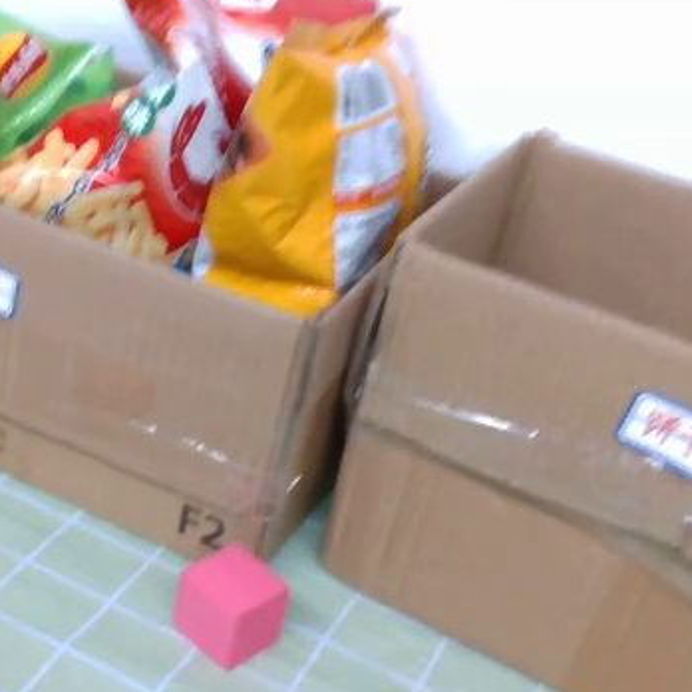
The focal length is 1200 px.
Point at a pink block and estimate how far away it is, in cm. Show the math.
Pixel: (231, 601)
Endpoints: (190, 565), (270, 645)
Span in pixels = sqrt((270 - 190)**2 + (645 - 565)**2) = 113 px
Physical span ~ 5.2 cm
Distance = focal length * physical span / span in pixels = 1200 * 5.2 / 113 = 55.2 cm
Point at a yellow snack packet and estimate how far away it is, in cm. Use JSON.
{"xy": [319, 183], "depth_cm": 51.3}
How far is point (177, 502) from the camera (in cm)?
56.8
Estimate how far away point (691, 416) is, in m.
0.45
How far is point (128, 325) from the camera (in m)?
0.53
